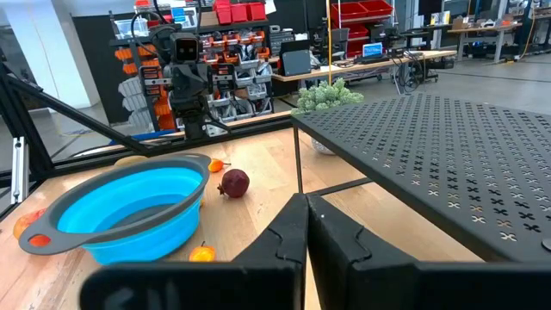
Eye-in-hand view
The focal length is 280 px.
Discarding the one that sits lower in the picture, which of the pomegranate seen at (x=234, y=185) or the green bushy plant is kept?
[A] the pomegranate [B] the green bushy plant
B
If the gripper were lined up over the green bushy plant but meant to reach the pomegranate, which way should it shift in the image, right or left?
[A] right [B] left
B
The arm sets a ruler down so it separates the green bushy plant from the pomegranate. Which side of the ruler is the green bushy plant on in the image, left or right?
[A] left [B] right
B
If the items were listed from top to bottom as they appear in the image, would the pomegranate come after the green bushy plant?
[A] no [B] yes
B
